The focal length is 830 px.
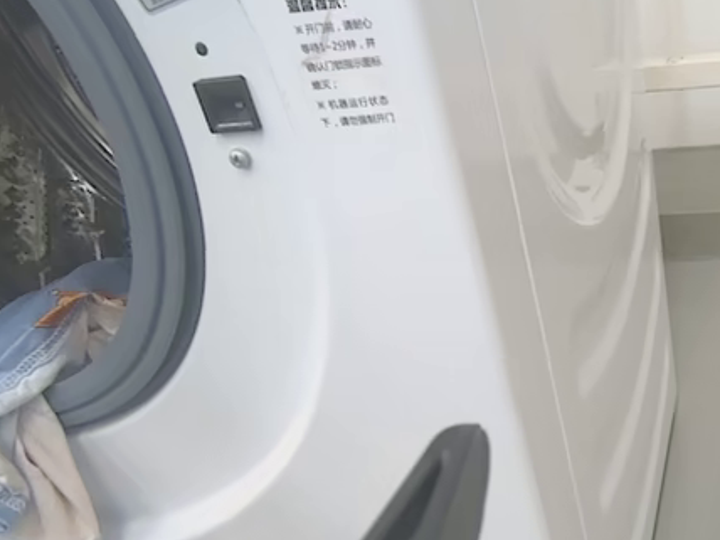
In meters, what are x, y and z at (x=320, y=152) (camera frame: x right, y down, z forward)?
(-0.013, -0.043, 0.328)

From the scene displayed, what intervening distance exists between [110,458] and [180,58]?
24.7cm

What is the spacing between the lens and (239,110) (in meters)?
0.35

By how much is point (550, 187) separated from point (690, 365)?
1.719 feet

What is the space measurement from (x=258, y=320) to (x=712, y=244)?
2.575 feet

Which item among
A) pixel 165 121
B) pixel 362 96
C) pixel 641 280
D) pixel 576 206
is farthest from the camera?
pixel 641 280

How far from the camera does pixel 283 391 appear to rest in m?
0.42

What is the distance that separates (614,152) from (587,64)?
0.08 m

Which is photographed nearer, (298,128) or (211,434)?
(298,128)

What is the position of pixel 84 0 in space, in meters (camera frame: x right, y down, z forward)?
(-0.099, -0.100, 0.357)

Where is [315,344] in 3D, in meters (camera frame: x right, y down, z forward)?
(-0.018, 0.034, 0.386)

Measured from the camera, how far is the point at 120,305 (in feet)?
1.60

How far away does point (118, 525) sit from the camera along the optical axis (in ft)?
1.73

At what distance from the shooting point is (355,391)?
384 mm

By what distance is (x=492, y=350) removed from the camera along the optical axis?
345 mm

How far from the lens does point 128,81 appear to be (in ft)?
1.21

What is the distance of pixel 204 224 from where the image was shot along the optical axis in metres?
0.40

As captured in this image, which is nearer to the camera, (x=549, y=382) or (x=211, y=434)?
(x=549, y=382)

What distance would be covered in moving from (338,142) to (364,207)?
27mm

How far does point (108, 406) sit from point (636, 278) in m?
0.36

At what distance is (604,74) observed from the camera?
1.722 ft

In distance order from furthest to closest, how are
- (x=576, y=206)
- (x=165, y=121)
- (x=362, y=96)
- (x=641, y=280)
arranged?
(x=641, y=280) → (x=576, y=206) → (x=165, y=121) → (x=362, y=96)

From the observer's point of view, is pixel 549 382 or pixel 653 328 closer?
pixel 549 382
